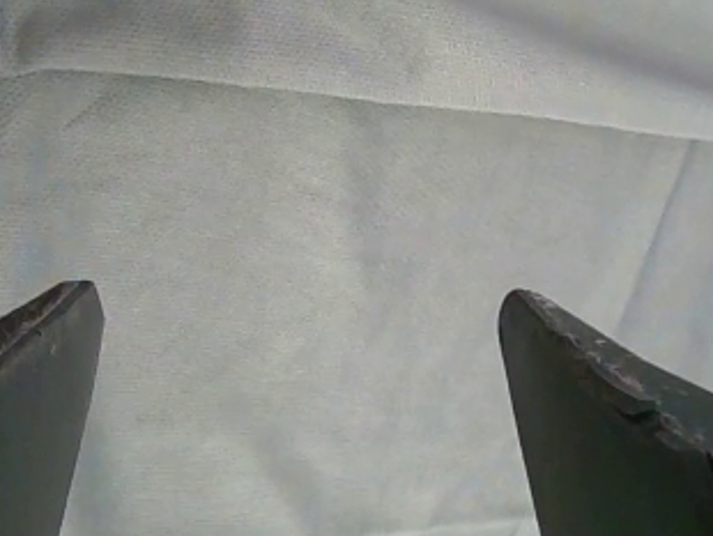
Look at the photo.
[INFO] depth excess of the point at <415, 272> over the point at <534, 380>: 14.1 cm
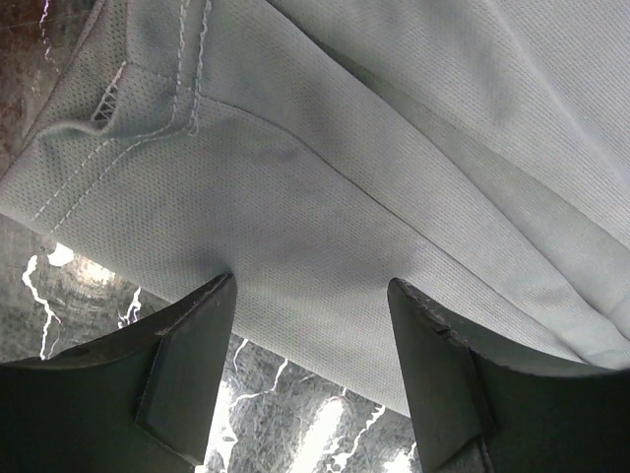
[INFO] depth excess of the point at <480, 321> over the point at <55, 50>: 5.8 cm
